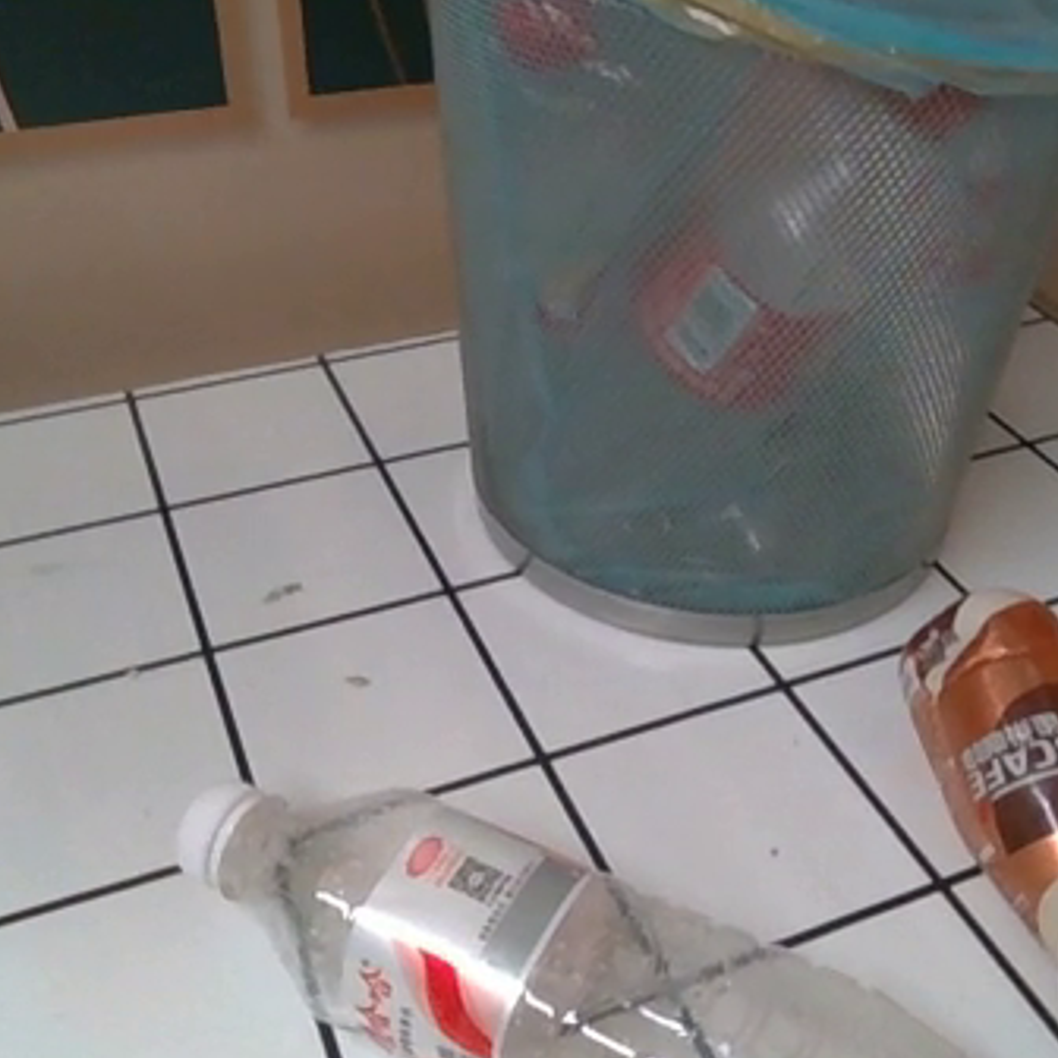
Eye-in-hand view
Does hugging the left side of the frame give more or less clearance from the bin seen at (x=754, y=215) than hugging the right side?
more
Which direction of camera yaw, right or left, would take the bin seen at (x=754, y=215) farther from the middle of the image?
left
